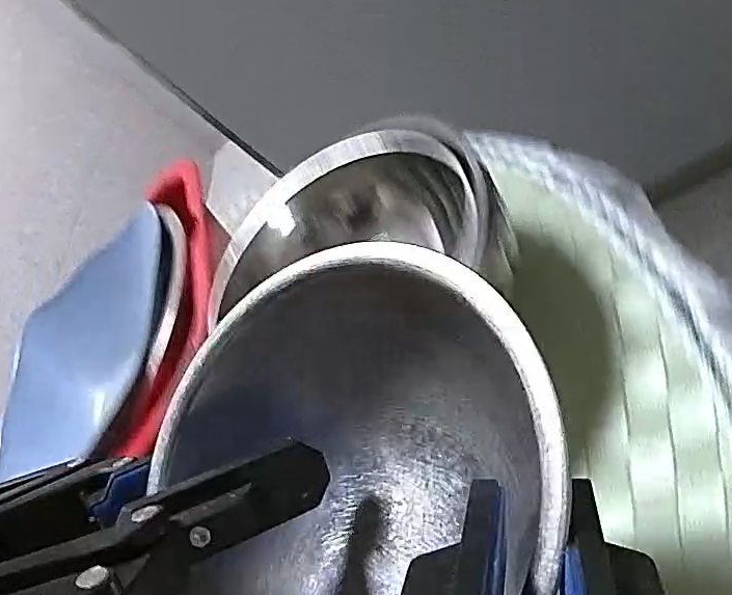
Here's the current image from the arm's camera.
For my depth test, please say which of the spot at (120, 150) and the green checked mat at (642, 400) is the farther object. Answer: The more distant is the spot at (120, 150).
